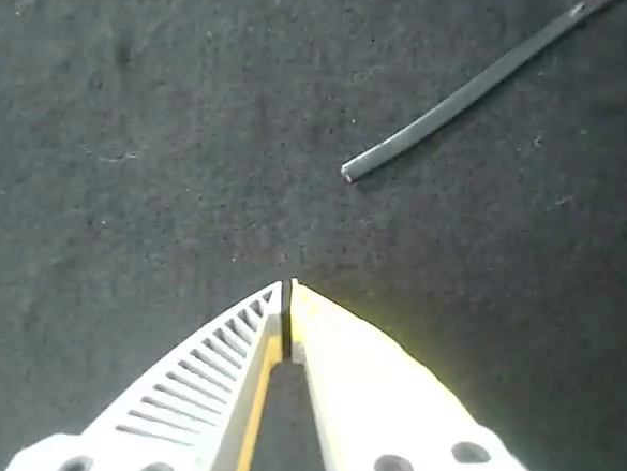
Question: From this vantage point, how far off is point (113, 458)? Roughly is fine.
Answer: 7 centimeters.

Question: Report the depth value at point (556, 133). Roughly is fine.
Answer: 12 centimeters.

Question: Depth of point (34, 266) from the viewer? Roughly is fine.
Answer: 15 centimeters.

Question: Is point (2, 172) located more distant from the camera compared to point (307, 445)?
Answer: Yes.

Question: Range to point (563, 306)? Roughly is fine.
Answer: 12 centimeters.

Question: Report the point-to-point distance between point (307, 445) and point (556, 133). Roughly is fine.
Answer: 10 centimeters.

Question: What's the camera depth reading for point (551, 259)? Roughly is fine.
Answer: 12 centimeters.

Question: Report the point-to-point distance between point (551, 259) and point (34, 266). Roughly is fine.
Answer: 14 centimeters.

